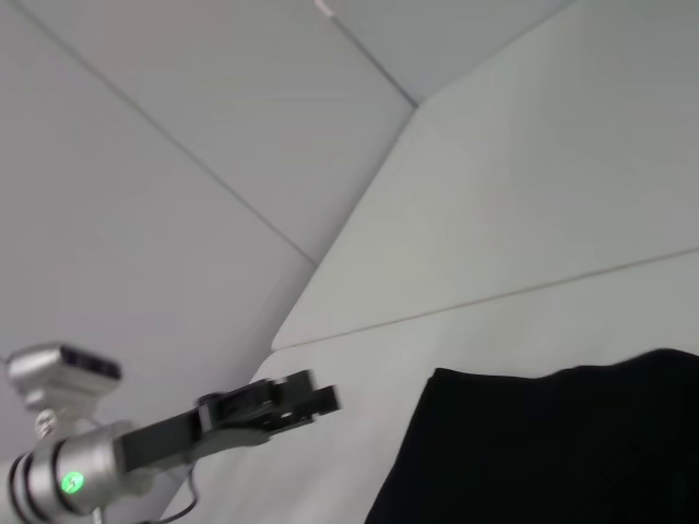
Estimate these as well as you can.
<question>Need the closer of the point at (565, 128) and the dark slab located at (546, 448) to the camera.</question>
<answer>The dark slab located at (546, 448).</answer>
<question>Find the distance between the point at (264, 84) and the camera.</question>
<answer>Approx. 109.2cm.</answer>
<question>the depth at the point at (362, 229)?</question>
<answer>Approx. 103.0cm.</answer>
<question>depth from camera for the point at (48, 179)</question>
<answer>Approx. 88.9cm.</answer>
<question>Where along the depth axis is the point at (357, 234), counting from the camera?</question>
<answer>Approx. 102.7cm.</answer>
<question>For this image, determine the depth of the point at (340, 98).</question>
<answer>Approx. 117.3cm.</answer>
